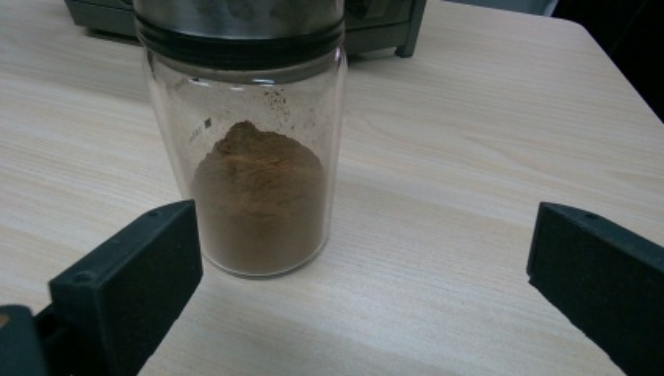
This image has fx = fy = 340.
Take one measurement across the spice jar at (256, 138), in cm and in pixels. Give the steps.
Real span ≈ 7.1 cm
Opposite edges: (163, 138), (337, 138)
Span in pixels = 337 - 163 = 174 px
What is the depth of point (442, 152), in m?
0.280
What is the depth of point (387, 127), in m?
0.302
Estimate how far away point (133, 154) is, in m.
0.250
